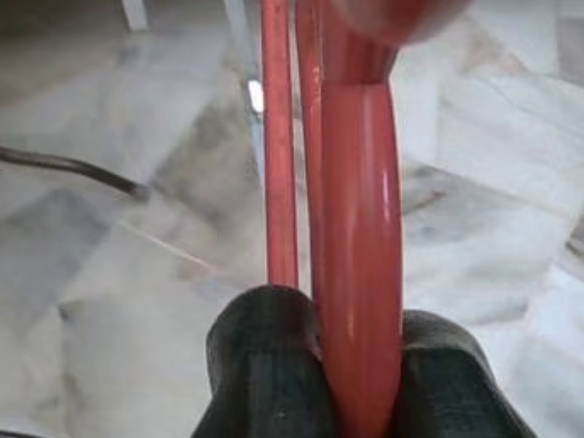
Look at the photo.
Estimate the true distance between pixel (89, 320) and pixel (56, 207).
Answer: 0.231 metres
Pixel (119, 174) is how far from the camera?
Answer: 1.106 metres
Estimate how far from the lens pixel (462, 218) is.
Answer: 1.009 metres
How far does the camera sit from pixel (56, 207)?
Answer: 1.062 metres
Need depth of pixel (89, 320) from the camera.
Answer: 0.914 metres
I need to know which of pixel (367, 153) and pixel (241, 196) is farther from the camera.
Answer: pixel (241, 196)
